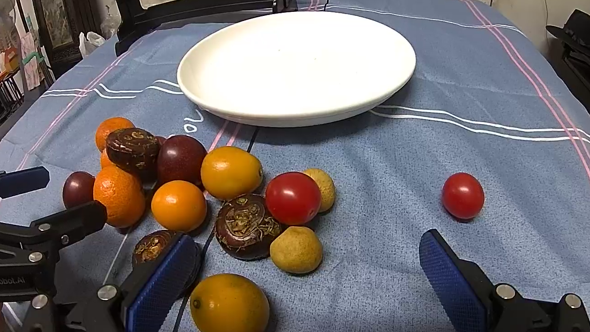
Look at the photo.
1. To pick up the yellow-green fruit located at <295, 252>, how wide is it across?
2.6 cm
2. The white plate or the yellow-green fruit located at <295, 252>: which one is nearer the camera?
the yellow-green fruit
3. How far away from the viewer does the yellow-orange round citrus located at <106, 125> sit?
21.6 cm
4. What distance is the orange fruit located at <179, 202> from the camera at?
15.7 cm
